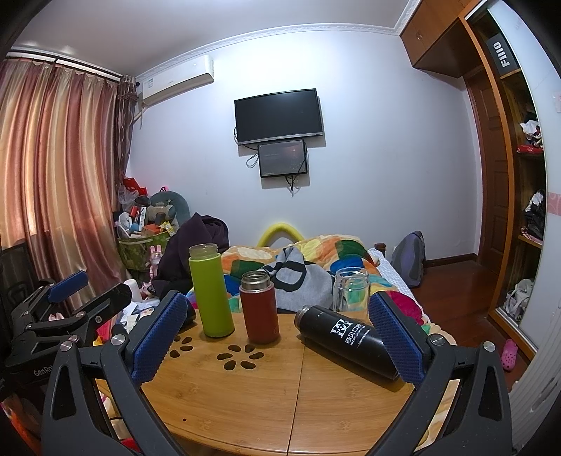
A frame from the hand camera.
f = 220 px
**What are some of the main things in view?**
In view are a table with several containers, a bed, curtains, wall-mounted screens, an air conditioner, a backpack and open shelves.

**Let me know the depth of the spot at [198, 107]. (Unit: m)**
1.79m.

**If you measured straight from the black cup at [351, 342] to the wooden table at [281, 403] with a ruler, what would you get (m)?**
0.13m.

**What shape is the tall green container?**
It is a tall, upright cylinder.

**Let me know how far beyond the wooden table at [281, 403] the spot at [259, 107] sits along the viewing direction. (Unit: m)**
1.45m.

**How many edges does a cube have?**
Twelve edges

**Report the depth value at the black cup at [351, 342]. (Unit: m)**
0.27m.

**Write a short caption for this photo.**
Robot gripper facing a cluttered bedroom table

